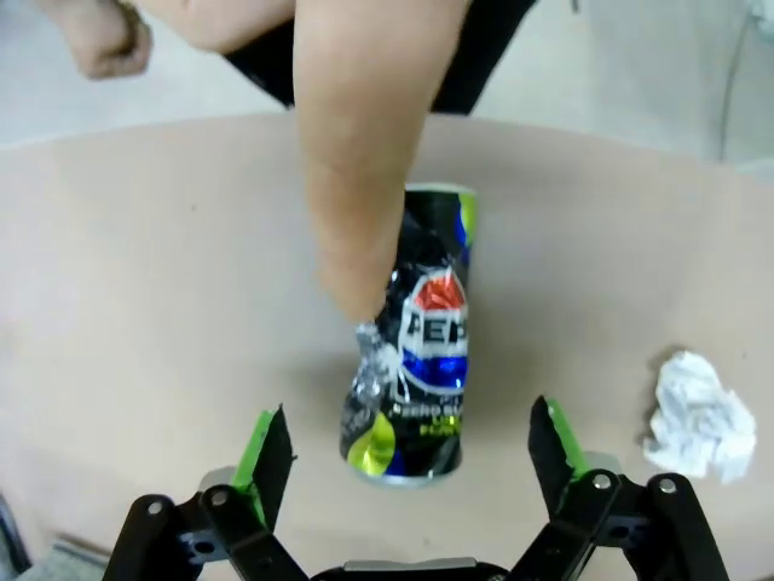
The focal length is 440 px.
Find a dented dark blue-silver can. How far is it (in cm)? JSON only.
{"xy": [417, 363], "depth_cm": 15.3}
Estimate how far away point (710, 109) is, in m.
0.95
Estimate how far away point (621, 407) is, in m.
0.19
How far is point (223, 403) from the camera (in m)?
0.21
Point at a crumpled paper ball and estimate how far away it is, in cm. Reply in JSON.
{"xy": [695, 410], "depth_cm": 16.0}
